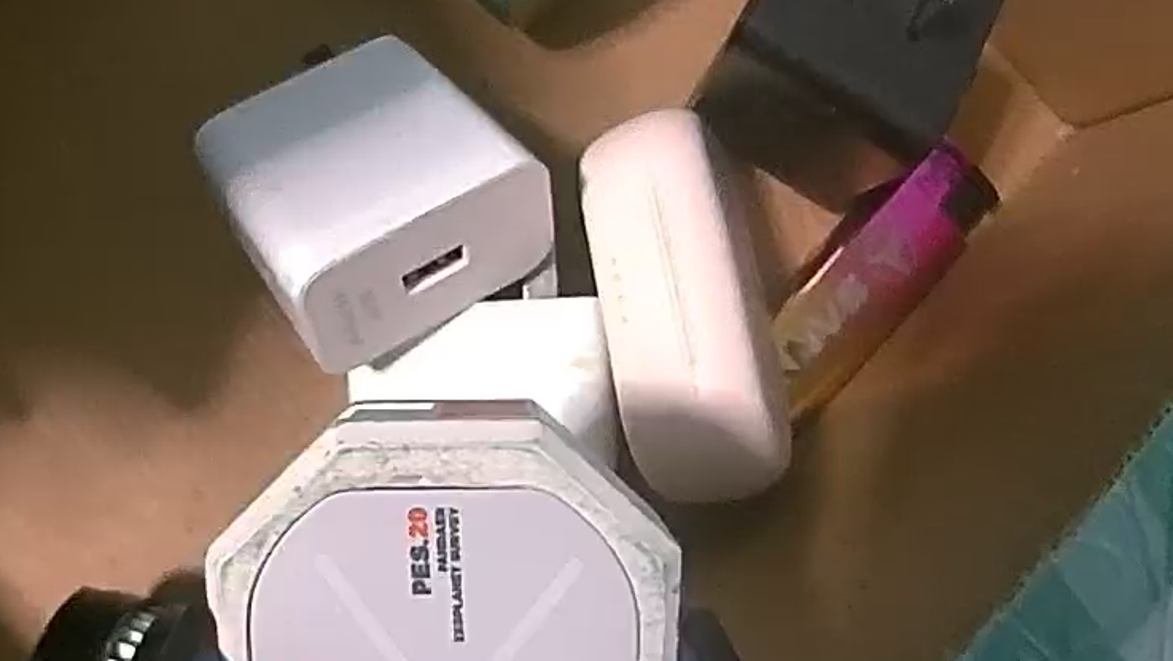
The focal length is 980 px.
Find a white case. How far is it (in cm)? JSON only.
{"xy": [681, 312], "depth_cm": 16.3}
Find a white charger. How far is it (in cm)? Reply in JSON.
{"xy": [371, 201], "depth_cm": 16.0}
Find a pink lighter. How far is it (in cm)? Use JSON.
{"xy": [888, 265], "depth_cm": 19.0}
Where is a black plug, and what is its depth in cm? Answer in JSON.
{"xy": [872, 26], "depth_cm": 13.5}
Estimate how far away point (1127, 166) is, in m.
0.148
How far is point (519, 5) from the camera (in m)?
0.182
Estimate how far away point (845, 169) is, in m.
0.165
